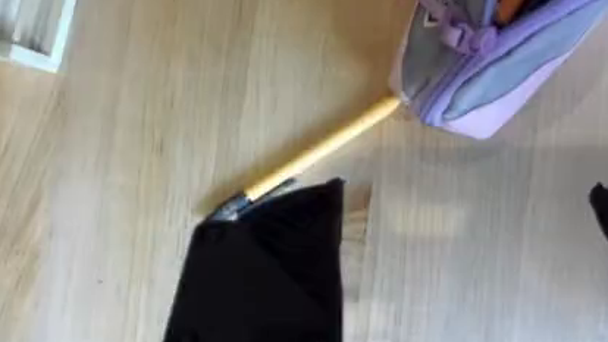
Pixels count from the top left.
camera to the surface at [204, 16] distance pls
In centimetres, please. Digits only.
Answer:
36.6
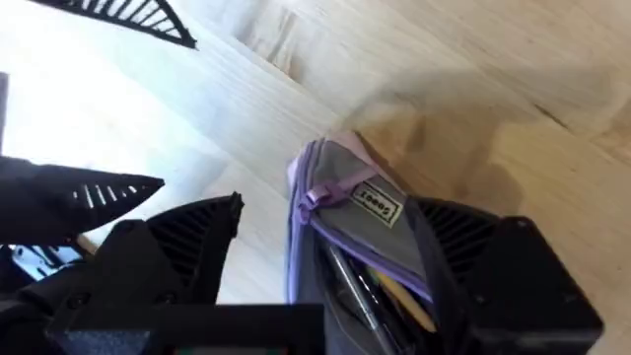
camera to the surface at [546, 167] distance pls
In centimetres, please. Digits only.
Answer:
27.6
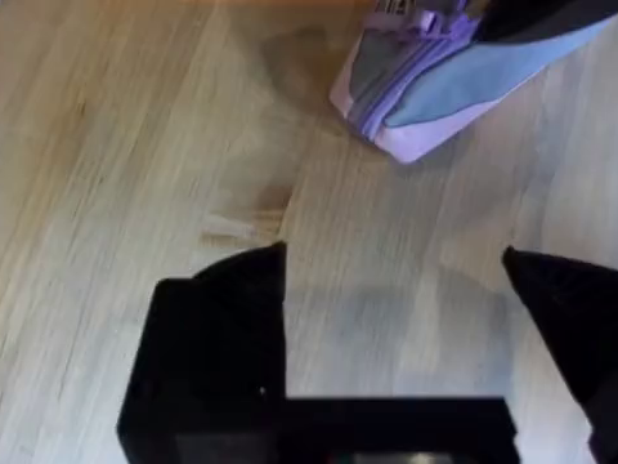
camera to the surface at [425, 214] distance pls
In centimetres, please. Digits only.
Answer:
29.9
